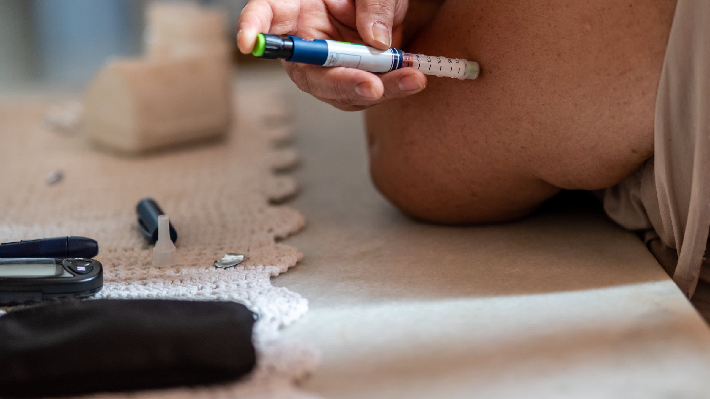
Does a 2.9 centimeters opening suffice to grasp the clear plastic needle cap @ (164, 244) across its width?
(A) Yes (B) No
A
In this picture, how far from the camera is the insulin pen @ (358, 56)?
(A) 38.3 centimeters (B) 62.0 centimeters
B
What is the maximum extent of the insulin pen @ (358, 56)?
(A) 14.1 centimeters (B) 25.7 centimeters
A
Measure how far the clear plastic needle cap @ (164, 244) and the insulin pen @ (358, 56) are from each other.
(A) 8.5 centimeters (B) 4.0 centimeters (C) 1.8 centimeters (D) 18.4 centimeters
D
